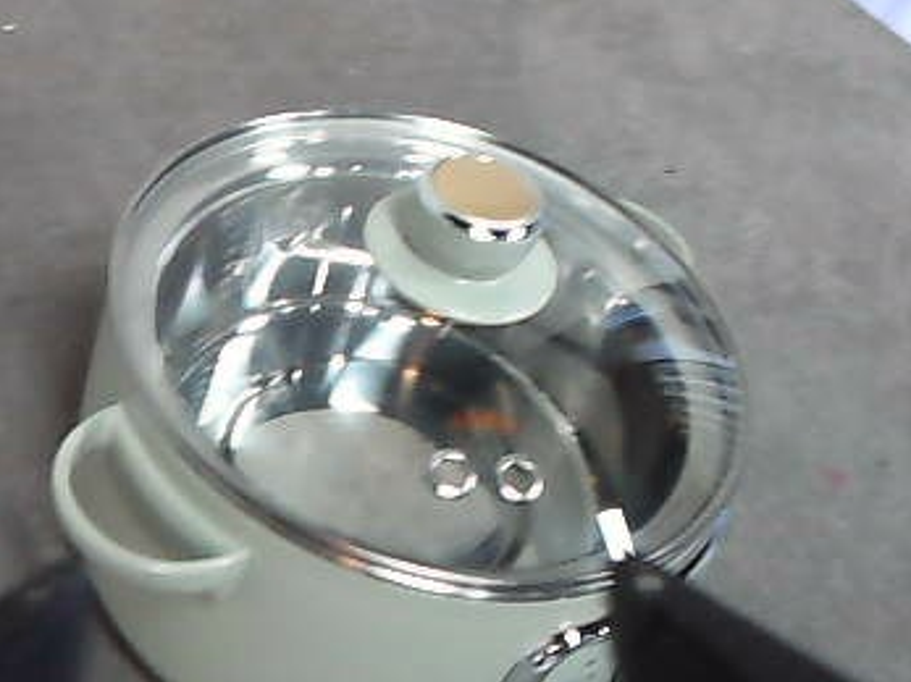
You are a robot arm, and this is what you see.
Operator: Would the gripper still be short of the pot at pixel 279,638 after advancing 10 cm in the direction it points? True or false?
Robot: True.
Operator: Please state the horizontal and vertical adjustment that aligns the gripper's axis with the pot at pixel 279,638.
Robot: Left 0.9 in and down 5.8 in.
